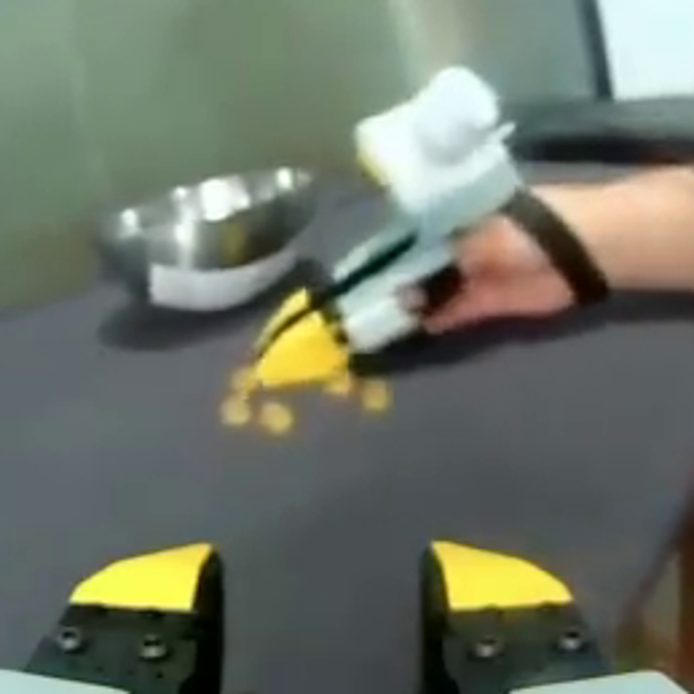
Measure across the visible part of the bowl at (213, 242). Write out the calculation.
Physical span ≈ 15.9 cm
Edge pixels: (110, 270), (307, 221)
Apparent span = √((307 − 110)² + (270 − 221)²) = 203 px
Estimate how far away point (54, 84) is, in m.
0.660
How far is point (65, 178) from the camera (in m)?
0.693
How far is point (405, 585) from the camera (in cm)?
17.3
